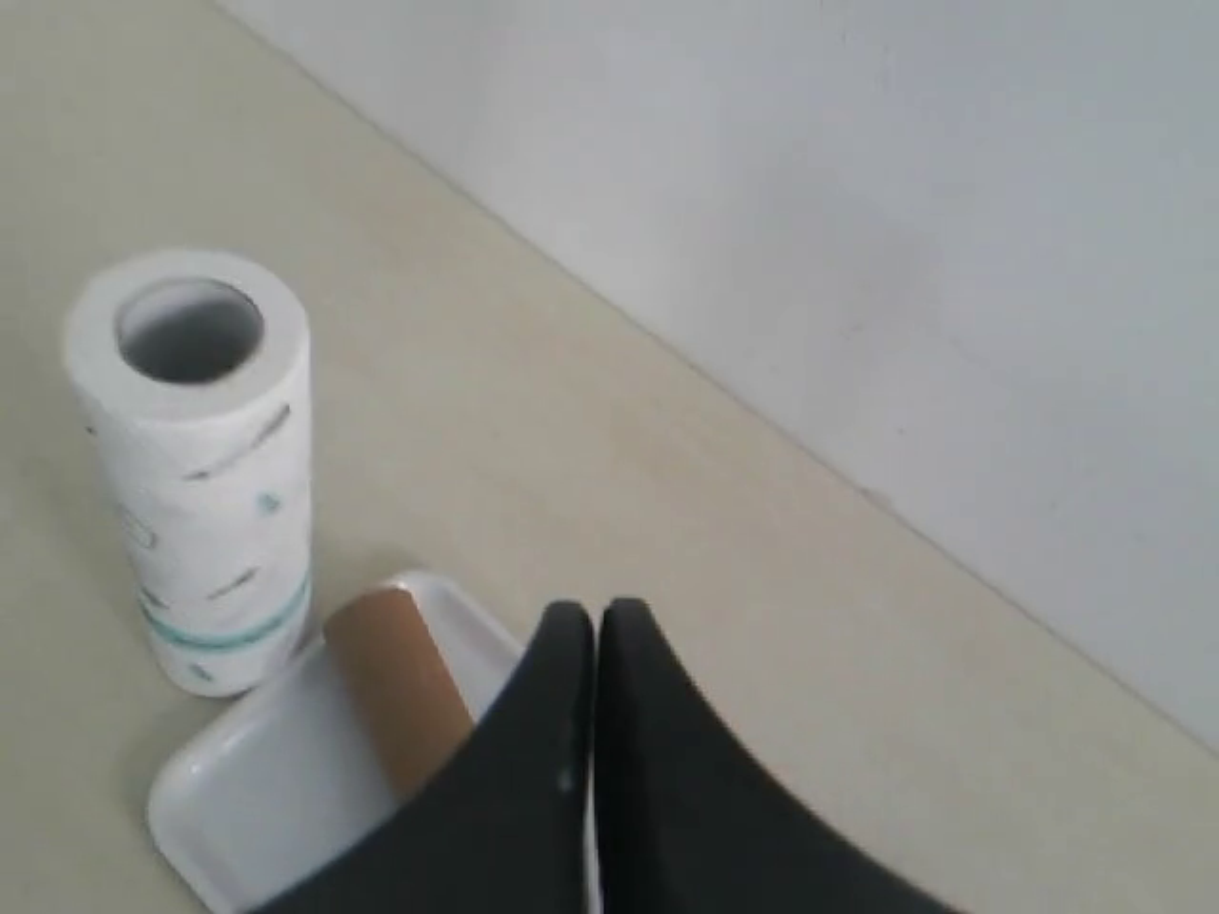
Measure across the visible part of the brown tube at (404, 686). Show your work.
True span: about 4.9 cm
Opposite edges: (356, 710), (446, 667)
Span in pixels = sqrt((446 - 356)^2 + (710 - 667)^2) = 100 px
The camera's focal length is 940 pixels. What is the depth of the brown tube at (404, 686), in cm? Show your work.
Depth = focal length * true span / span in pixels = 940 * 4.9 / 100 = 46.1 cm
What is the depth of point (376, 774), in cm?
49.4
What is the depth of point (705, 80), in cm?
58.9
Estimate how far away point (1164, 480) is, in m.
0.539
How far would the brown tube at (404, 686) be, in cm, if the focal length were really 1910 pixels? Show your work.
Depth = focal length * true span / span in pixels = 1910 * 4.9 / 100 = 93.6 cm
